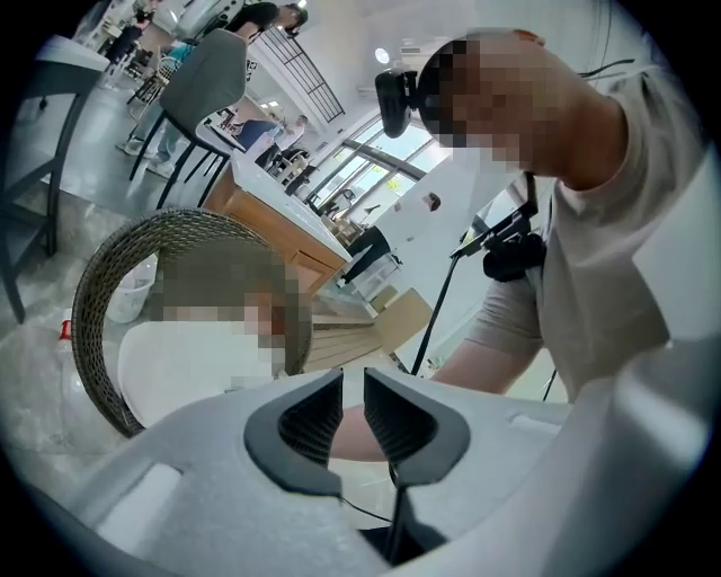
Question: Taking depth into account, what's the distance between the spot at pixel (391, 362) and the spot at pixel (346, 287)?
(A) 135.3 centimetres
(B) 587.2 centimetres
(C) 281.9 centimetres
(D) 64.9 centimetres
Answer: (A)

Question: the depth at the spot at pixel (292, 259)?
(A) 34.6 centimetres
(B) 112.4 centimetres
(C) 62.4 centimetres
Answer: (C)

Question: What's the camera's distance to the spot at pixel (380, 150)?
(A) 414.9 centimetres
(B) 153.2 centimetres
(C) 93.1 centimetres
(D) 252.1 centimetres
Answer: (A)

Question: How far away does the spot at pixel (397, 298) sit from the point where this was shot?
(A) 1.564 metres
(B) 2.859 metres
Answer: (B)

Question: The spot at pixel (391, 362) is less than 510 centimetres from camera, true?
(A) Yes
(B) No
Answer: (A)

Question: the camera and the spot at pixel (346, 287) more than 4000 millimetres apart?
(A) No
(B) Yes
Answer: (A)

